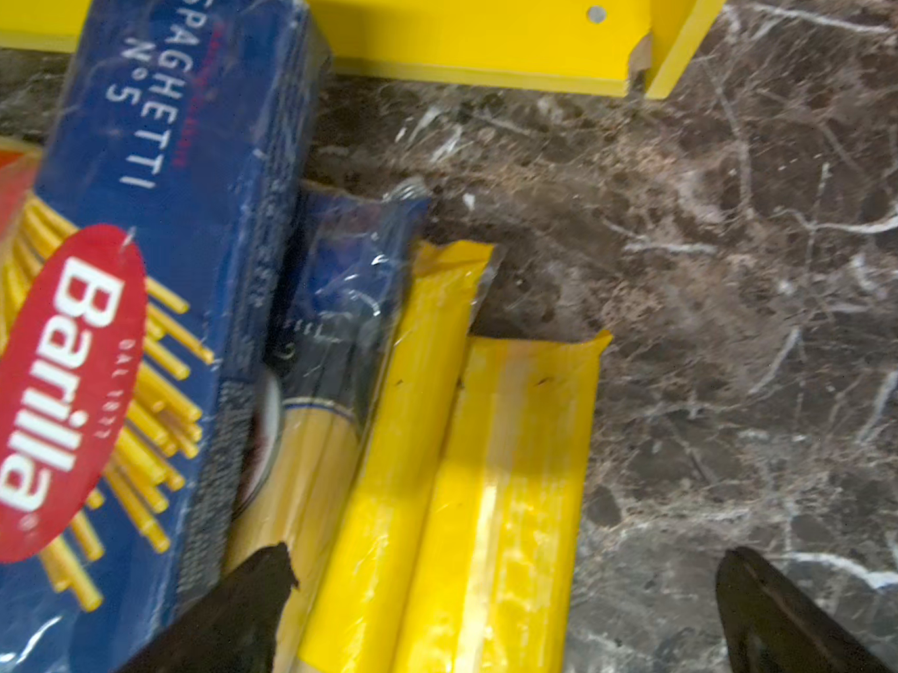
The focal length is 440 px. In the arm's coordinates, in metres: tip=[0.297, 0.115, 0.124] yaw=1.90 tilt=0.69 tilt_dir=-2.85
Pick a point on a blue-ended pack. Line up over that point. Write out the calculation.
Blue-ended pack: at (70, 545)
Going straight down, the gripper lands at: (496, 501)
Offset right in the picture ~ -0.116 m
Offset up in the picture ~ -0.003 m
Picture right, in the arm's axes = (cos(yaw), sin(yaw)) = (cos(1.90), sin(1.90)) = (-0.323, 0.946)
Picture up, in the arm's axes = (-sin(yaw), cos(yaw)) = (-0.946, -0.323)
Move = offset right * picture right + offset up * picture up = -0.116 * (-0.323, 0.946) + (-0.003) * (-0.946, -0.323) = (0.040, -0.109) m
Target = tip + move = (0.297, 0.115) + (0.040, -0.109) = (0.337, 0.006) m
Distance to move = sqrt(0.040**2 + (-0.109)**2) = 0.116 m
Lined up before the move (within 0.02 m)? 0.116 >= 0.02, so no
